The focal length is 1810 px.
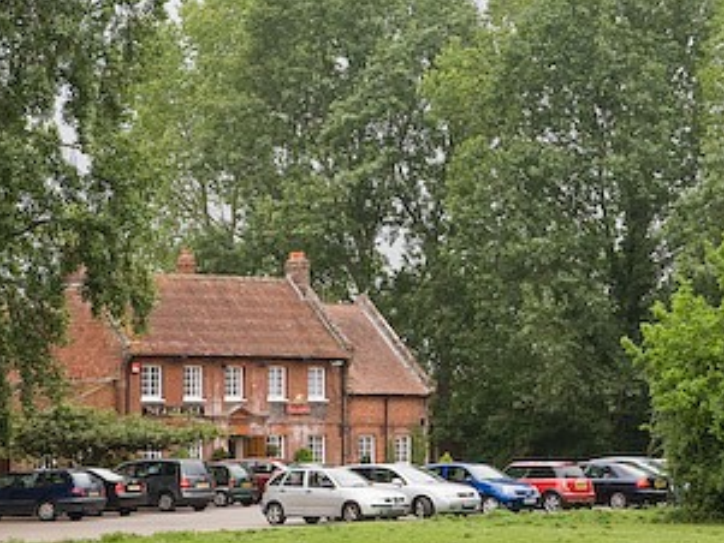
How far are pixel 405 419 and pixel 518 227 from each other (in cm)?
1129

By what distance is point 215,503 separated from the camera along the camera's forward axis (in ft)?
195

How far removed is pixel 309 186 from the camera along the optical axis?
7900 cm

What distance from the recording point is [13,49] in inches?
1804

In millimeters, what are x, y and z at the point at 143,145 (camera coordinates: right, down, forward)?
(-5724, -3311, 48125)

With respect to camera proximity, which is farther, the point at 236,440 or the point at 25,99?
the point at 236,440

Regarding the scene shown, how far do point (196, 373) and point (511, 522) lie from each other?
30.4m

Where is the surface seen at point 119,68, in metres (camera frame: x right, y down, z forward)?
(-6.29, -5.28, 47.74)

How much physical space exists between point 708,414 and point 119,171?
16169mm

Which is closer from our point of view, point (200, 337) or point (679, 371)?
point (679, 371)

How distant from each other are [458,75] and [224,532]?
3971 centimetres

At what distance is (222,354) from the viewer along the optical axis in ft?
236

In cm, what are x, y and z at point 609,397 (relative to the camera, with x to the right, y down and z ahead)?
(961, 490, 6963)

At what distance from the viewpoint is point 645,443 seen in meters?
73.6

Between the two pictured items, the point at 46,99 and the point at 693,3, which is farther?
the point at 693,3

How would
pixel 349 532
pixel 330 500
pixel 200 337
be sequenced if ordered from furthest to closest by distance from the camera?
pixel 200 337 > pixel 330 500 > pixel 349 532

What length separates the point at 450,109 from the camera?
78158mm

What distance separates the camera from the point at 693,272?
6534cm

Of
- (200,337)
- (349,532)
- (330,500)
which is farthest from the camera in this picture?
(200,337)

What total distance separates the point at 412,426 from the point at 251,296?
8939 millimetres

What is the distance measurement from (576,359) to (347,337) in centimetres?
1154

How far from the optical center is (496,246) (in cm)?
7121

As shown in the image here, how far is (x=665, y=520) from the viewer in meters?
44.4
